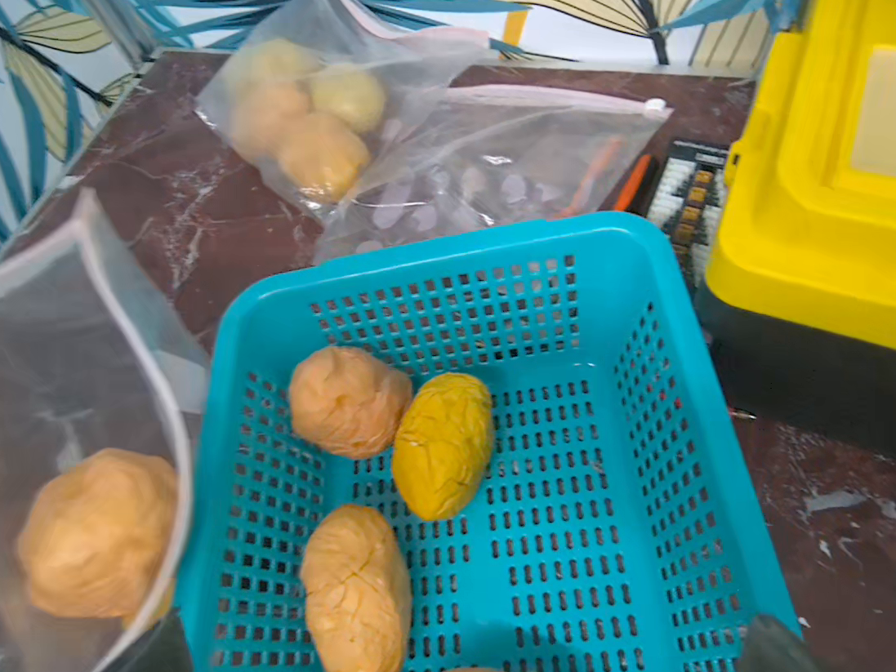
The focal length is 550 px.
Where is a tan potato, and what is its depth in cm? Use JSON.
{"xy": [352, 566], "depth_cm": 29.5}
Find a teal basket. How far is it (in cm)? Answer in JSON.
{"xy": [602, 572], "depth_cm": 32.9}
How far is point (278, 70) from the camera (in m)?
0.521
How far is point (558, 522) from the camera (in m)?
0.340
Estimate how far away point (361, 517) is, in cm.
31.7
